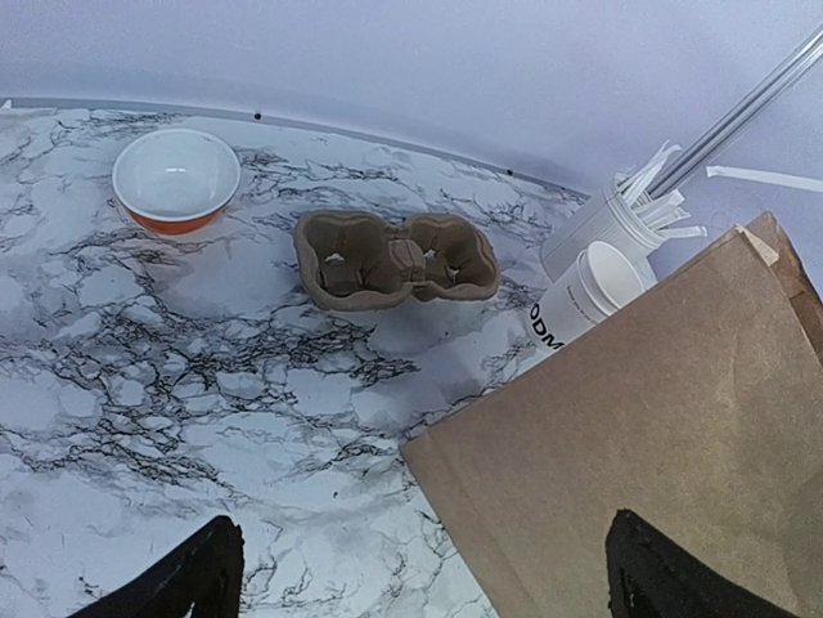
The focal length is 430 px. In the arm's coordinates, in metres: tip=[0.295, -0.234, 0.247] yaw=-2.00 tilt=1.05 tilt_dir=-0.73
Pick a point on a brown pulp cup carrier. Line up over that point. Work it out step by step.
Brown pulp cup carrier: pixel (361, 263)
Where the gripper would land: (275, 545)
Offset right in the picture ≈ 0.052 m
Offset up in the picture ≈ 0.262 m
Picture right, in the arm's axes = (cos(yaw), sin(yaw)) = (cos(-2.00), sin(-2.00)) = (-0.416, -0.909)
Picture up, in the arm's axes = (-sin(yaw), cos(yaw)) = (0.909, -0.416)
Move = offset right · picture right + offset up · picture up = 0.052 · (-0.416, -0.909) + 0.262 · (0.909, -0.416) = (0.217, -0.156) m
Target = tip + move = (0.295, -0.234) + (0.217, -0.156) = (0.512, -0.390) m
Distance to move = √(0.217² + (-0.156)²) = 0.267 m
Lined up to begin with (within 0.02 m)? 0.267 ≥ 0.02, so no
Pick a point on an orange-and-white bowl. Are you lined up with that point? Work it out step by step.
Orange-and-white bowl: pixel (175, 177)
Where the gripper would land: (275, 545)
Offset right in the picture ≈ -0.149 m
Offset up in the picture ≈ 0.299 m
Picture right, in the arm's axes = (cos(yaw), sin(yaw)) = (cos(-2.00), sin(-2.00)) = (-0.416, -0.909)
Picture up, in the arm's axes = (-sin(yaw), cos(yaw)) = (0.909, -0.416)
Move = offset right · picture right + offset up · picture up = -0.149 · (-0.416, -0.909) + 0.299 · (0.909, -0.416) = (0.334, 0.011) m
Target = tip + move = (0.295, -0.234) + (0.334, 0.011) = (0.629, -0.223) m
Distance to move = √(0.334² + 0.011²) = 0.334 m
Lined up (within 0.02 m)? 0.334 ≥ 0.02, so no
